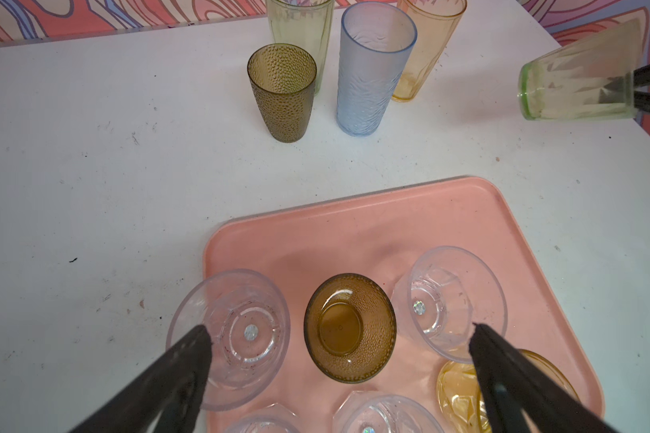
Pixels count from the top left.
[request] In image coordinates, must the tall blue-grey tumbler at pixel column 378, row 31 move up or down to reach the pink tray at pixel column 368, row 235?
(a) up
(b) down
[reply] b
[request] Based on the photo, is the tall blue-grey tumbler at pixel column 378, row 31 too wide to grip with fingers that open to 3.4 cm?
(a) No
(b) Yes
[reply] b
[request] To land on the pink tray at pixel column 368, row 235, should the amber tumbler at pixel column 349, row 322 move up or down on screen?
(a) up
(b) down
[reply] a
